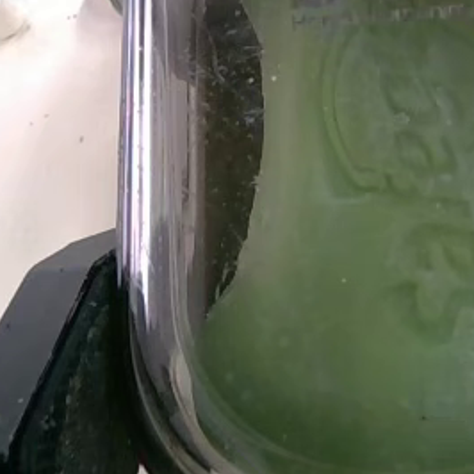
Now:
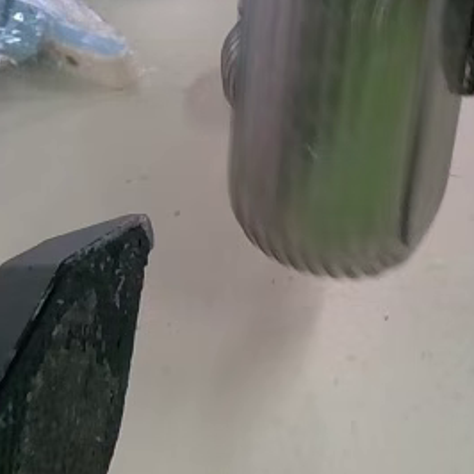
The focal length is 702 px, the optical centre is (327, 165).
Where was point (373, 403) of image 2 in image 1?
hidden
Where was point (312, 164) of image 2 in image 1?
moved
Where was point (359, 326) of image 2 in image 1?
hidden
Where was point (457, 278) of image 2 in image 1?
hidden
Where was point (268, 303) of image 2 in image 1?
hidden
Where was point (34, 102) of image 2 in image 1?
out of view
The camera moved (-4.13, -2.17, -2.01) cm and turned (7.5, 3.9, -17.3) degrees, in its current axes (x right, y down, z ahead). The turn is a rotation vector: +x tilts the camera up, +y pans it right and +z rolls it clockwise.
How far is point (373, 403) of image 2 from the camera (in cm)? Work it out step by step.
Match in image 1: hidden, so can't triangulate
Depth: about 18.4 cm
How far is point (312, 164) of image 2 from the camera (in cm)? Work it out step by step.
Match in image 1: it moved, so can't triangulate
Depth: about 14.2 cm
